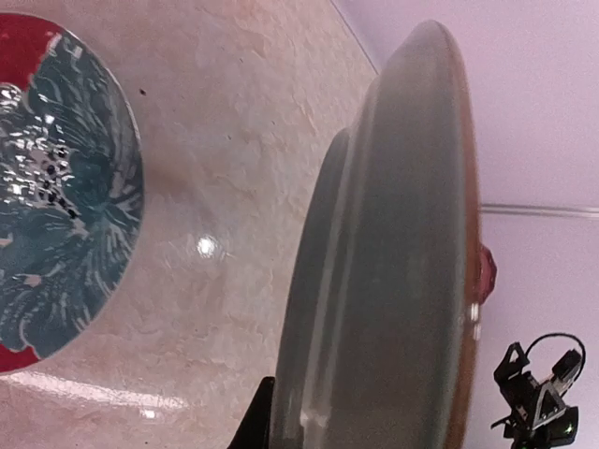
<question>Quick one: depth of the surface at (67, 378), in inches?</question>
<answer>7 in.</answer>
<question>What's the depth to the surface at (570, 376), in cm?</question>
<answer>36 cm.</answer>
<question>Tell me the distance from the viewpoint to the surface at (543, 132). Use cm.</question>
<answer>55 cm.</answer>
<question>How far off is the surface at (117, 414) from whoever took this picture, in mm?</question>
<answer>215 mm.</answer>
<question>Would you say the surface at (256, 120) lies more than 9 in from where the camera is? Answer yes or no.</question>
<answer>Yes.</answer>
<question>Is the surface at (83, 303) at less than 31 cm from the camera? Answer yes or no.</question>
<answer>Yes.</answer>
